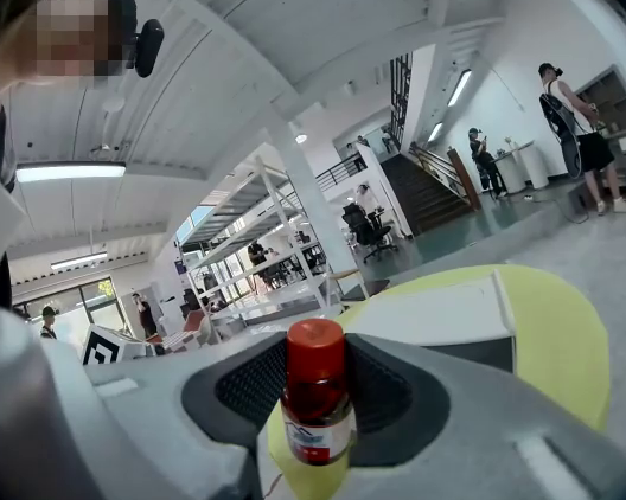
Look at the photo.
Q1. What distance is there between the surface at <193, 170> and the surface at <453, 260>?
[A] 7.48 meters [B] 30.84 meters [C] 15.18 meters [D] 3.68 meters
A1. D

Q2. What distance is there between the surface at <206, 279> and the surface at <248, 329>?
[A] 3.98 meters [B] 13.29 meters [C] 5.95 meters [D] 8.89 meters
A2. A

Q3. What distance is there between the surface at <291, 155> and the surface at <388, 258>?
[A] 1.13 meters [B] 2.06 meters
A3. B

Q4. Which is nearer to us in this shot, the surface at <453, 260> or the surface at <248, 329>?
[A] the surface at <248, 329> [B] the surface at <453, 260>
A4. B

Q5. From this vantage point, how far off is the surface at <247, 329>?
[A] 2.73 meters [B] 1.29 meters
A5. A

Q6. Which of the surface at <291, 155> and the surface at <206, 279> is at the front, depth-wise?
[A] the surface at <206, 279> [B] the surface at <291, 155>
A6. B

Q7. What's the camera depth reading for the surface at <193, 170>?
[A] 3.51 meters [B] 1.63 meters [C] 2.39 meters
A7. C

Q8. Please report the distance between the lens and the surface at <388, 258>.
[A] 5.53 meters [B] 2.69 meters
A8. B

